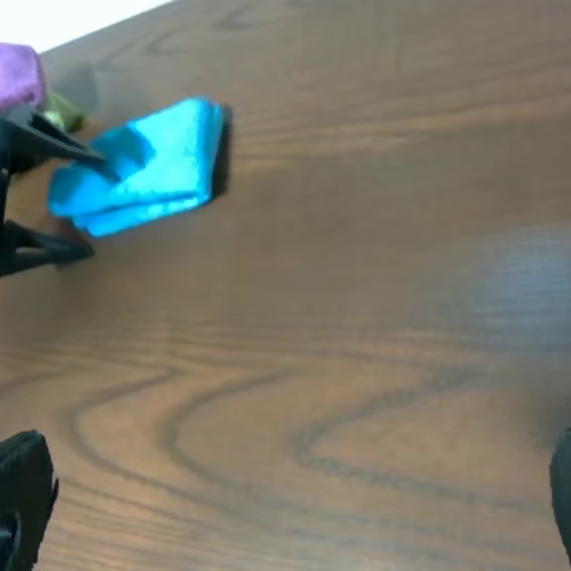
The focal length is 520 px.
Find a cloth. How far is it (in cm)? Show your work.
Position in the image: (159, 149)
Opposite edges: (51, 207), (220, 142)
Size in pixels = √((220 − 51)² + (207 − 142)²) = 181 px
Physical size ≈ 16.8 cm
Distance = focal length × physical size ÷ size in pixels = 520 × 16.8 ÷ 181 = 48.3 cm
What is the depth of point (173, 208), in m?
0.440
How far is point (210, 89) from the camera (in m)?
0.530
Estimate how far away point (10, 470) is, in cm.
8.4
